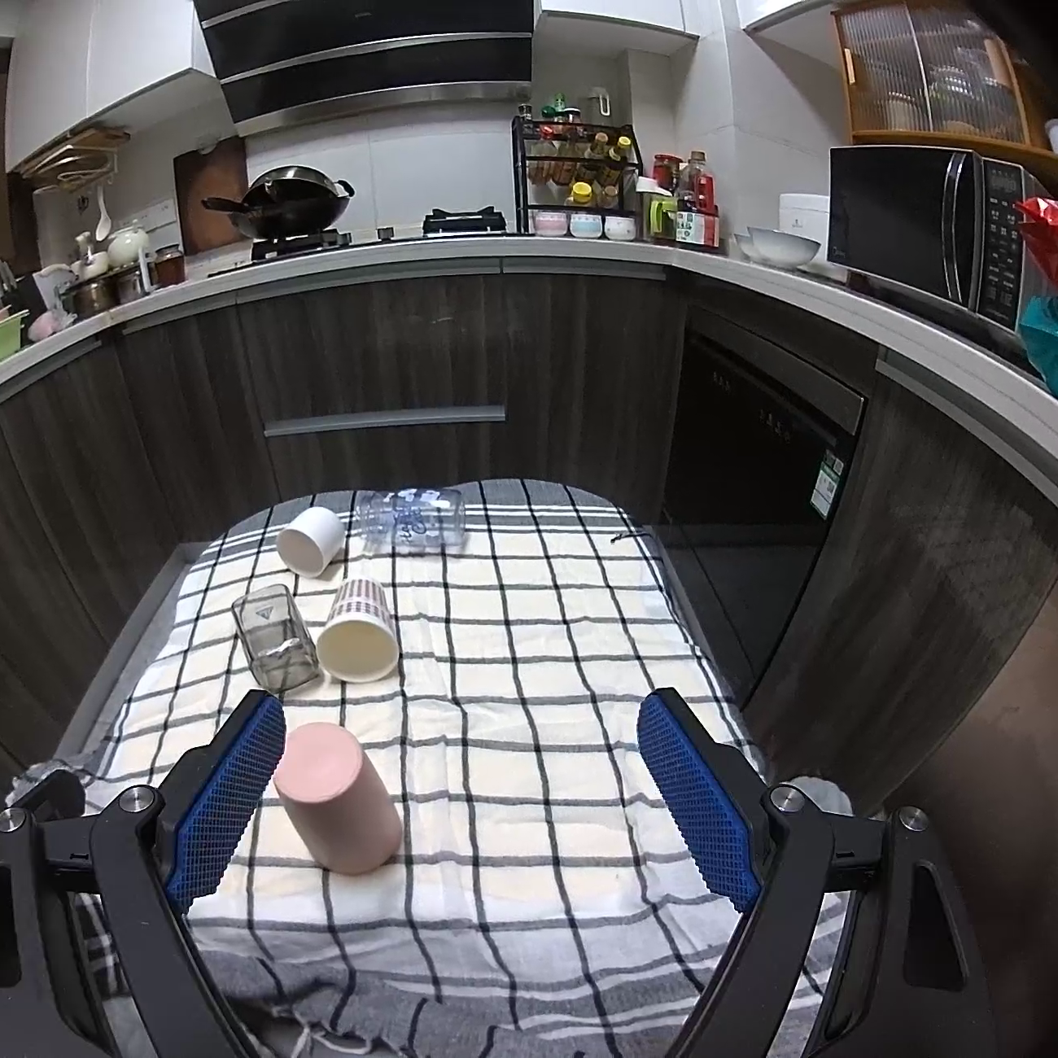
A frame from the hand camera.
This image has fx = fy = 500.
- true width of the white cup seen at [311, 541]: 0.063 m.
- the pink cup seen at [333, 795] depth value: 0.252 m.
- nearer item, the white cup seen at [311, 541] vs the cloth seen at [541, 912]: The cloth.
